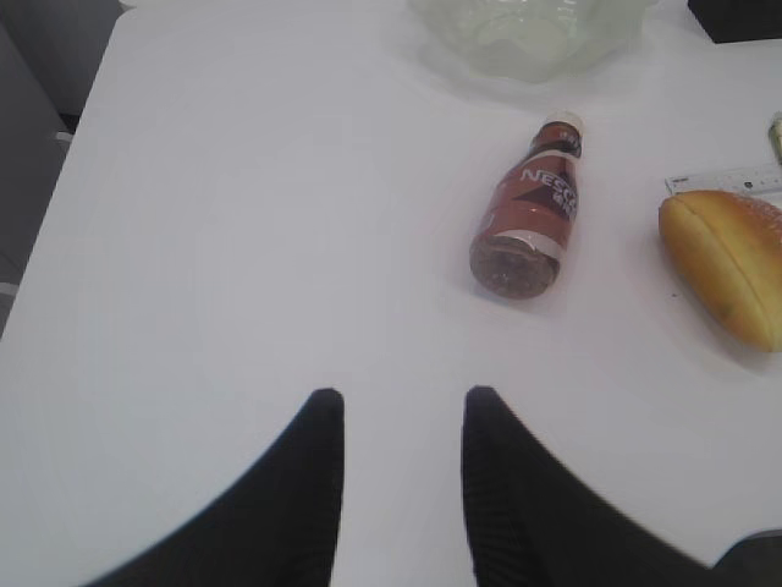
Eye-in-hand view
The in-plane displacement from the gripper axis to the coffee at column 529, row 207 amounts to 83 mm to the right and 25 mm down.
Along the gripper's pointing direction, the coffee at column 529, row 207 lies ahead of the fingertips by 271 mm.
